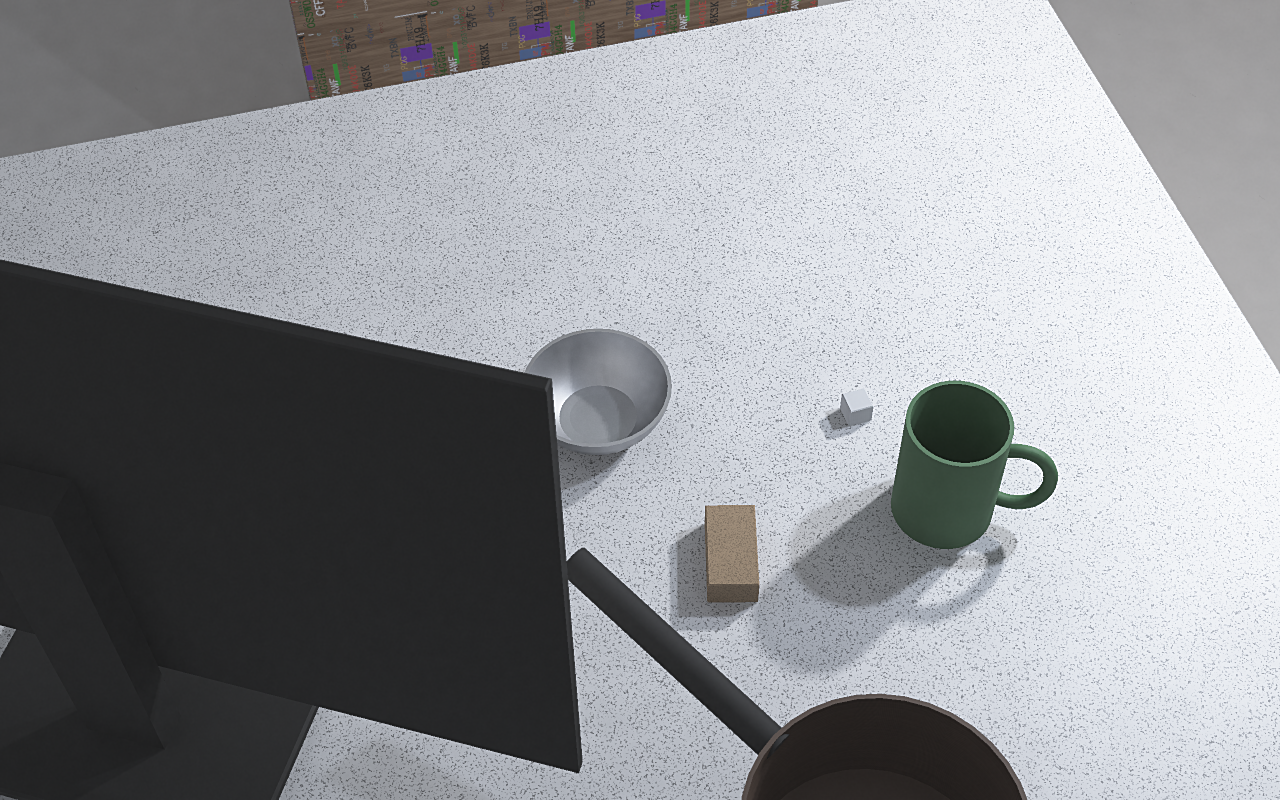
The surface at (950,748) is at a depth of 1.09 m.
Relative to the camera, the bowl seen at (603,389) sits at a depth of 1.34 m.
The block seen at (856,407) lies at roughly 1.31 m from the camera.
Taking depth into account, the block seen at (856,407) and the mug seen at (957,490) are 0.14 m apart.
